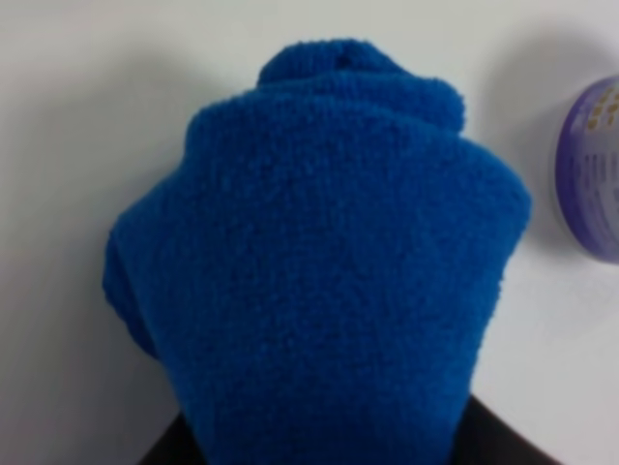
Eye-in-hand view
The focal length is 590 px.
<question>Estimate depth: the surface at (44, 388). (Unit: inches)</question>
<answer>5.2 in.</answer>
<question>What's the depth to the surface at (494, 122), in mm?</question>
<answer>188 mm.</answer>
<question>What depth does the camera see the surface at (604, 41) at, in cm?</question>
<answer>21.1 cm.</answer>
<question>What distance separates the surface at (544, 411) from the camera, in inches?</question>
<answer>7.6 in.</answer>
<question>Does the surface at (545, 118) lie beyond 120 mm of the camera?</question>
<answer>Yes.</answer>
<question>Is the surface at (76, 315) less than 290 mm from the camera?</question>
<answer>Yes.</answer>
